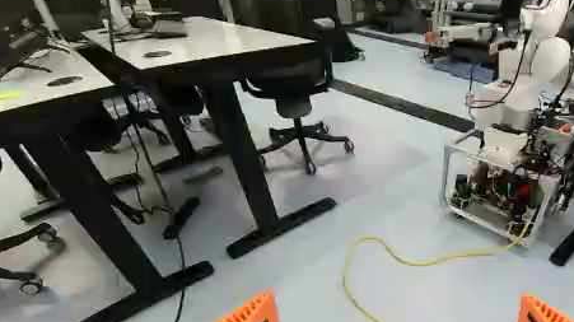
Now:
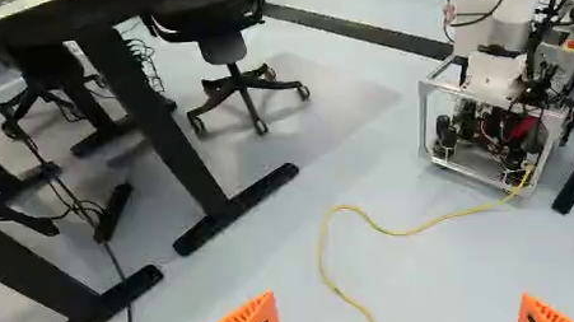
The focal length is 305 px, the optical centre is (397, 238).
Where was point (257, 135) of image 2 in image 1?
[306, 174]
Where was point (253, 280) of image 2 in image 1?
[286, 285]
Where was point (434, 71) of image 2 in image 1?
[457, 139]
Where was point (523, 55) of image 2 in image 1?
[526, 133]
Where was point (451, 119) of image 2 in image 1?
[468, 177]
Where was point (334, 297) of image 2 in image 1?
[351, 307]
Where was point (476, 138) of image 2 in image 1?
[488, 194]
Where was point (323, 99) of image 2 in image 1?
[365, 153]
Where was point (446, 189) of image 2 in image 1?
[459, 233]
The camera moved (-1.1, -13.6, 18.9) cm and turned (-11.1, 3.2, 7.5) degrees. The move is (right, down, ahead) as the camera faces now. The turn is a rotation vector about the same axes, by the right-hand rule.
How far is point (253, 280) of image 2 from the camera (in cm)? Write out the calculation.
Match in image 1: (286, 285)
Lens distortion: small
Without the rotation = (286, 285) rotated by (11.1, -3.2, -7.5) degrees = (272, 241)
Shift in y = 241 - 280 = -39 px
Pixels from centre = 241 - 238 = 3 px
Depth = (focal length × move down - pixels from centre × move ahead) / shift = (305 × (-13.6) - 3 × 18.9) / (-39) = (-4148 - 56.7) / (-39) = -4204.7 / (-39) = 107.8 cm
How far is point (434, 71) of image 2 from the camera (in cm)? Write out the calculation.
Match in image 1: (457, 139)
Lens distortion: small
Without the rotation = (457, 139) rotated by (11.1, -3.2, -7.5) degrees = (426, 63)
Shift in x = 426 - 434 = -8 px, too small to triangulate
Depth ≈ 111.2 cm
